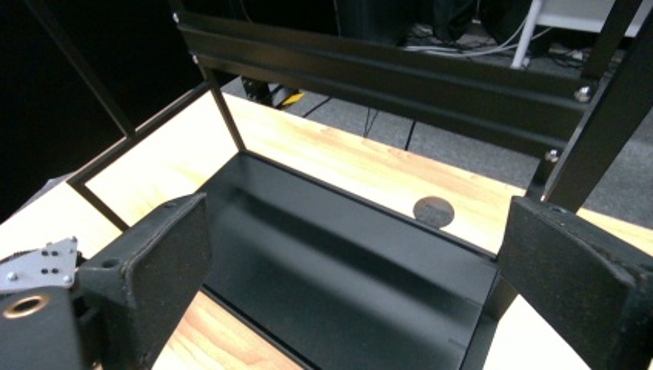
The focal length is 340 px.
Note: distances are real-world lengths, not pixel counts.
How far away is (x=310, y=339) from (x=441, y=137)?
137.4cm

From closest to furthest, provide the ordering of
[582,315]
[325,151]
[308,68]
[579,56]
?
1. [582,315]
2. [308,68]
3. [325,151]
4. [579,56]

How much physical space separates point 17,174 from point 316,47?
1300mm

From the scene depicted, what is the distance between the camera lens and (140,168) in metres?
0.506

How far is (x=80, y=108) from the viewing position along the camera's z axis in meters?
1.123

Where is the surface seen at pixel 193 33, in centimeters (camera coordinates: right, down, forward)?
(-13.2, -15.1, 33.1)

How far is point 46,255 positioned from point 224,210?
178 mm

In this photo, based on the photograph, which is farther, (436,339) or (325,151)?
(325,151)

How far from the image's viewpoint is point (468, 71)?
0.206m

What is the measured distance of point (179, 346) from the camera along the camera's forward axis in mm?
322

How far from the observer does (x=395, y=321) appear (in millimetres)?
302

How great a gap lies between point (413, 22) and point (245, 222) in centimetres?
213.8

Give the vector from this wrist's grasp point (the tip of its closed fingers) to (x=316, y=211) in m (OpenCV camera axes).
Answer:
(-0.020, 0.025, 0.282)

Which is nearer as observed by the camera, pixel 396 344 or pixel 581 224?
pixel 581 224

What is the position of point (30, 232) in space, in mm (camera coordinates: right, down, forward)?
(-405, 65, 455)

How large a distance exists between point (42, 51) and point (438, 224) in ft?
4.036

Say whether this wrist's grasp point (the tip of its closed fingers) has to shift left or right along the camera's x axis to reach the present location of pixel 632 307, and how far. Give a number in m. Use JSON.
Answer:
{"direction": "right", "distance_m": 0.044}

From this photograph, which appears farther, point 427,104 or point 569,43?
point 569,43

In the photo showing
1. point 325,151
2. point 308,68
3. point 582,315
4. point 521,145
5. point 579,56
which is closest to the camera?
point 582,315

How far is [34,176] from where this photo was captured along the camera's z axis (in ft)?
3.686

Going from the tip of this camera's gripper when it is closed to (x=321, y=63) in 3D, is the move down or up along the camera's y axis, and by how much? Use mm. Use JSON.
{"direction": "up", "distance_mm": 103}

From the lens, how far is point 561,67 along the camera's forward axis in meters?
1.622

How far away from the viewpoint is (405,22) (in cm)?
212.8

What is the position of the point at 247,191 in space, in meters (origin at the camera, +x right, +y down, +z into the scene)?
(-0.101, 0.009, 0.431)

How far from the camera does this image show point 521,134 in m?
0.214

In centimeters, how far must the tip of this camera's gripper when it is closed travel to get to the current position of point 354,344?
22.6

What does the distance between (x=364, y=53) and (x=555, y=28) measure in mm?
1849
